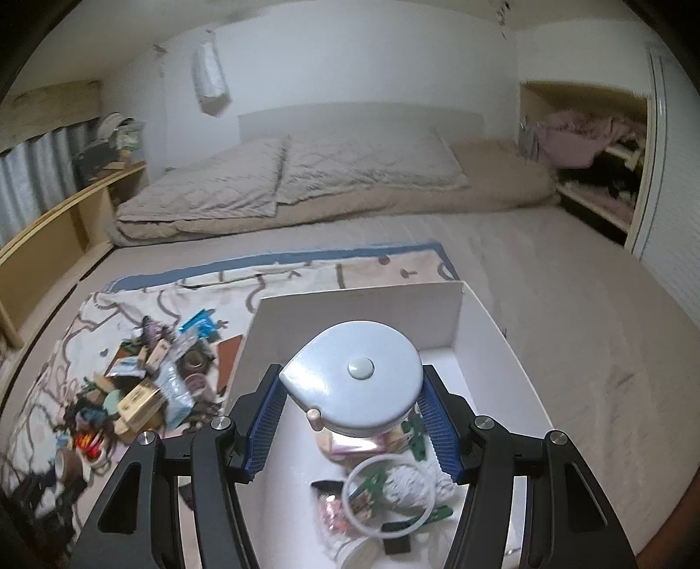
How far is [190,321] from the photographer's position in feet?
1.383

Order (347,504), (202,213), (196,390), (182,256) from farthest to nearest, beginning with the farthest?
(202,213) > (182,256) > (196,390) > (347,504)

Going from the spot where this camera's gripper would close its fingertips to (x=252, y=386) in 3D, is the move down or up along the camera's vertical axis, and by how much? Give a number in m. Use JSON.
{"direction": "down", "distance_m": 0.052}

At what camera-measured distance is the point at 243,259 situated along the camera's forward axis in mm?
624

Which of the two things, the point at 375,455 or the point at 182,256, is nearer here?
the point at 375,455

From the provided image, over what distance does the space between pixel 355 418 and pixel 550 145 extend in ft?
4.545

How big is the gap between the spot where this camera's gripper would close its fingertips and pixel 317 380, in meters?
0.032

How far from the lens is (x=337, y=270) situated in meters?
0.529

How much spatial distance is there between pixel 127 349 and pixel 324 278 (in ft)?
1.315

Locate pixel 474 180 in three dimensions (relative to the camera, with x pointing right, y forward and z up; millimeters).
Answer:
(459, 868, 452)

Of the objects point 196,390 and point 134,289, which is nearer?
point 196,390

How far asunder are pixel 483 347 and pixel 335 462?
0.684 ft

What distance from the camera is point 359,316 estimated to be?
337 millimetres

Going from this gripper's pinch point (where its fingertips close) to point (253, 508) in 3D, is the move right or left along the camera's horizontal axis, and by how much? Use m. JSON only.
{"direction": "left", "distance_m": 0.095}

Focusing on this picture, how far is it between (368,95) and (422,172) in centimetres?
49.0

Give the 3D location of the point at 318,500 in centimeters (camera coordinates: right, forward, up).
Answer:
(-3.1, 19.7, -18.4)

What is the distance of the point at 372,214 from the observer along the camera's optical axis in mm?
846

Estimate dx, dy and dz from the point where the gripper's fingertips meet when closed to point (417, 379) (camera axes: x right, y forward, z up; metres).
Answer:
(0.024, -0.030, 0.006)

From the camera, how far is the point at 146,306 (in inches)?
19.05

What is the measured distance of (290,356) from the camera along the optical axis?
0.371 metres

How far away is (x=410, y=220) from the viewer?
797 mm

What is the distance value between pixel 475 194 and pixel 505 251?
0.337 meters

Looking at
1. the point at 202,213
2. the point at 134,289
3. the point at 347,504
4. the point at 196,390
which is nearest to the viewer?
the point at 347,504

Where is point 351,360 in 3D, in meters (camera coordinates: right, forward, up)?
(-0.001, 0.105, -0.024)

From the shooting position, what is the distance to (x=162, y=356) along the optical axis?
0.328 meters

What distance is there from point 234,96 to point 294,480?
133.3 centimetres

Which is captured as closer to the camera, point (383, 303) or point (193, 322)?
point (383, 303)
